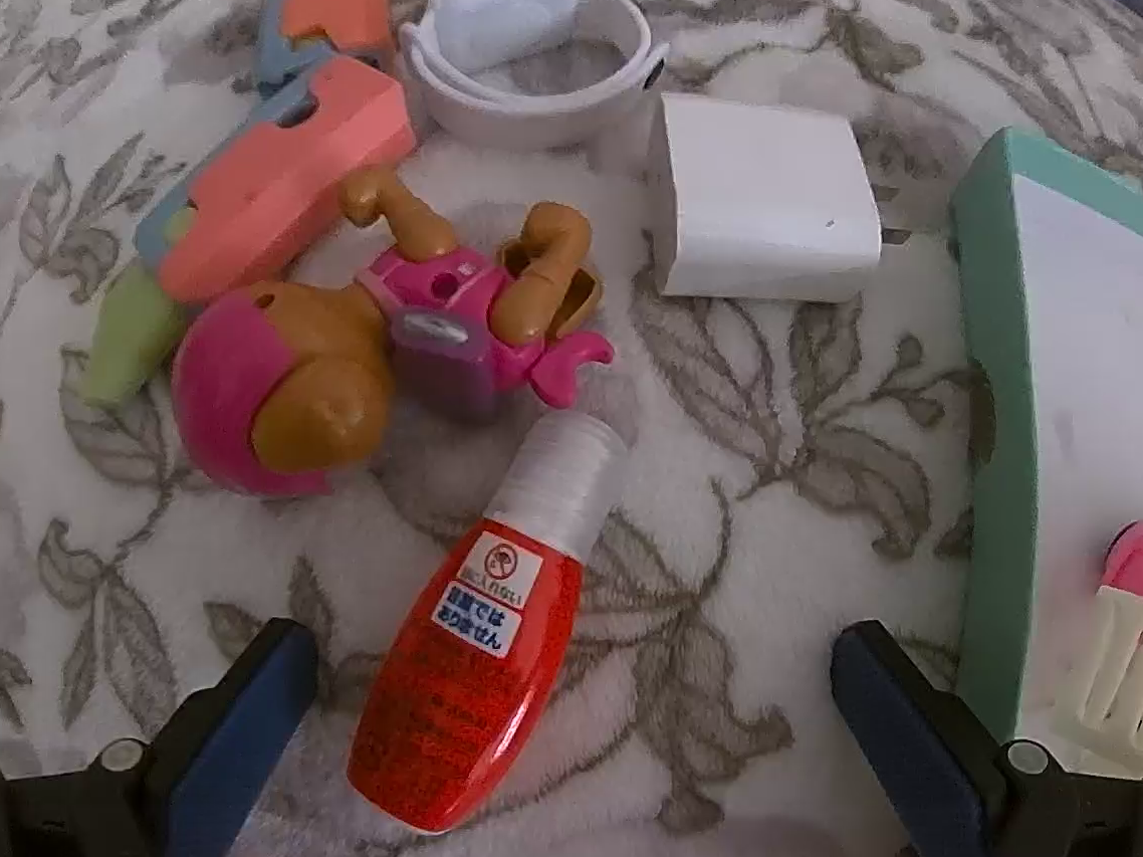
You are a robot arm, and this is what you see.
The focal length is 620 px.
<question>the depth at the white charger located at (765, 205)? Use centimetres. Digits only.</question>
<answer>10.2</answer>
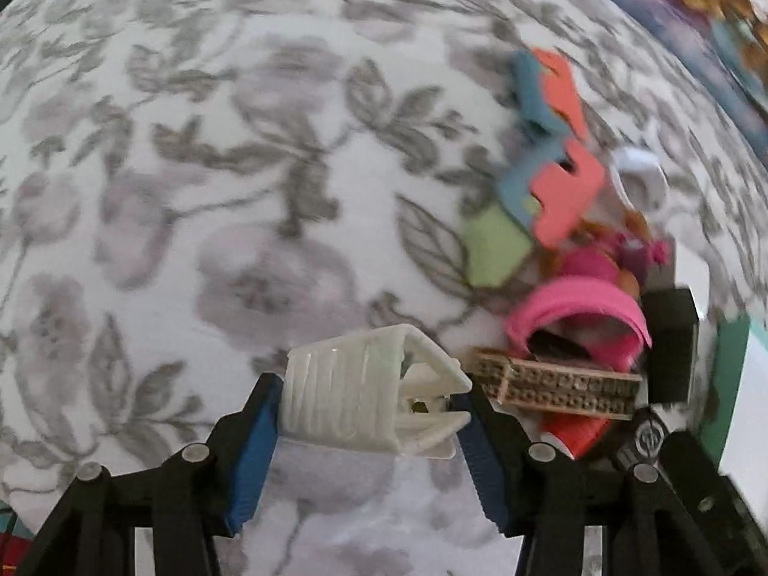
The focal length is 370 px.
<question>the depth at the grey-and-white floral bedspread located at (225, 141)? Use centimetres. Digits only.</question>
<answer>17.1</answer>
